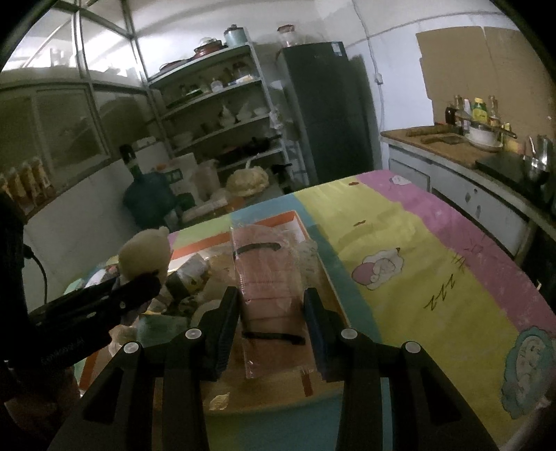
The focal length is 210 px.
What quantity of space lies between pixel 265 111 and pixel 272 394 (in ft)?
6.503

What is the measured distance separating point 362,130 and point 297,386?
2094 mm

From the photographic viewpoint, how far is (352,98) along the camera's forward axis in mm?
1510

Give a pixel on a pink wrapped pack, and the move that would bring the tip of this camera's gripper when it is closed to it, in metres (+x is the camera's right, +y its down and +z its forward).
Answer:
(266, 278), offset (-0.006, -0.013, -0.009)

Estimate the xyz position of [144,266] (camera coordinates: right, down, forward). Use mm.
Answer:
(-96, 22, 136)

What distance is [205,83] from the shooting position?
1.658 meters

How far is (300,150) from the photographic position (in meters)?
2.007

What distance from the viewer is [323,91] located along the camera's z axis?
4.708ft

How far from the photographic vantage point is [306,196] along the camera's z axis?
1.275 ft

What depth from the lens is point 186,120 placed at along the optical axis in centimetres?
176.8

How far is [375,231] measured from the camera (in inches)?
9.81

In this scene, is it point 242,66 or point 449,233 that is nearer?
point 449,233

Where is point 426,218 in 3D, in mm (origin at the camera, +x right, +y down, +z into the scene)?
(205, -24, 235)

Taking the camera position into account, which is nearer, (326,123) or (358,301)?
(358,301)

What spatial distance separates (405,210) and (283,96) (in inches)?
81.97

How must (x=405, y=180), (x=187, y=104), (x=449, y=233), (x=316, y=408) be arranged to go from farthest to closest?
(x=187, y=104)
(x=405, y=180)
(x=449, y=233)
(x=316, y=408)

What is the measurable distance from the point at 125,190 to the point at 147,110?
125.4 centimetres

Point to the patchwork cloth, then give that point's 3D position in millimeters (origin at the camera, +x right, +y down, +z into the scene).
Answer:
(434,271), at (166, 36, 172)

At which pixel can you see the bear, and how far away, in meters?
[144,253], 0.136 meters

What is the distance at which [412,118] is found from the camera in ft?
3.855
